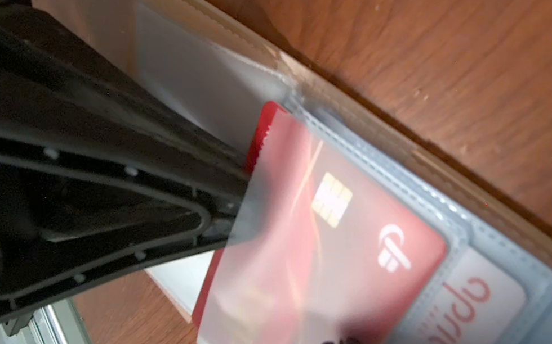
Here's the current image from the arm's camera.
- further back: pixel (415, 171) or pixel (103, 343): pixel (103, 343)
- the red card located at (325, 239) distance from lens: 3.7 in
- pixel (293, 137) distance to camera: 3.7 in
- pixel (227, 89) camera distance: 4.5 in
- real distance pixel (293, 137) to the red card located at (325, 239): 1.0 in
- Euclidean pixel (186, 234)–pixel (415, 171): 2.5 in
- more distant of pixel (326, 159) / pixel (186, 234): pixel (186, 234)
